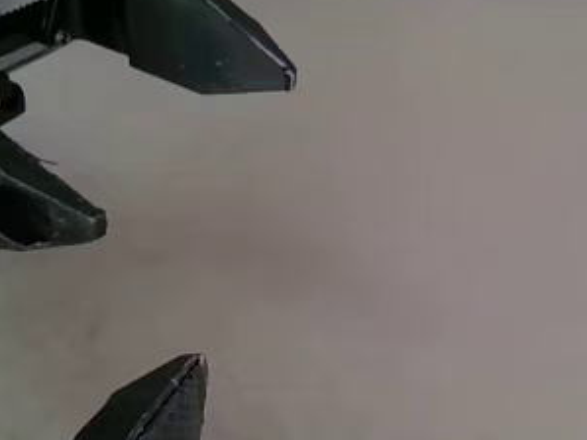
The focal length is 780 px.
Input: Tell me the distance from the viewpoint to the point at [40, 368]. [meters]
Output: 0.232 meters.
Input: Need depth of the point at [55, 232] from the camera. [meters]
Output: 0.145 meters.
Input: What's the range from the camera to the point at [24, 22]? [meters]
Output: 0.209 meters.
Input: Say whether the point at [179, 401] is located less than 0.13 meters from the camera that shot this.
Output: Yes.
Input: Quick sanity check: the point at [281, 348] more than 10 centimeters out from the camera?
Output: Yes.
